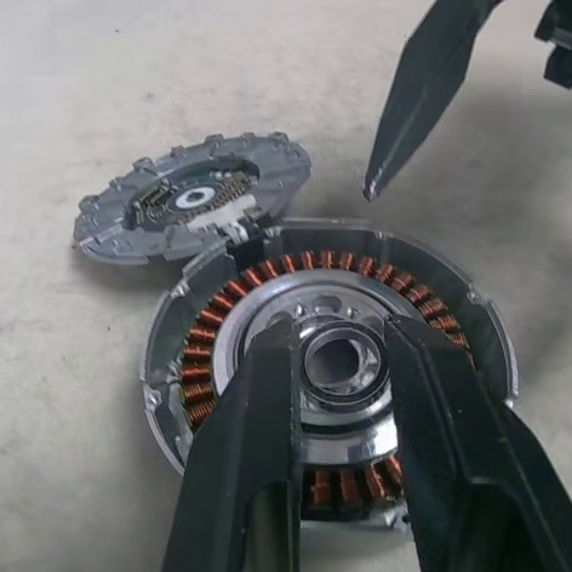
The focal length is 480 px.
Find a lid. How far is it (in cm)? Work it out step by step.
Position in the image: (205, 193)
Edge pixels: (74, 232), (310, 165)
Apparent size = sqrt((310 - 74)**2 + (232 - 165)**2) = 245 px
Actual size ~ 8.3 cm
Distance from the camera = focal length * actual size / apparent size = 480 * 8.3 / 245 = 16.3 cm
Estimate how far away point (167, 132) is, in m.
0.204
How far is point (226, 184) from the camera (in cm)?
16.7
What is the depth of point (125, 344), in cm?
14.1
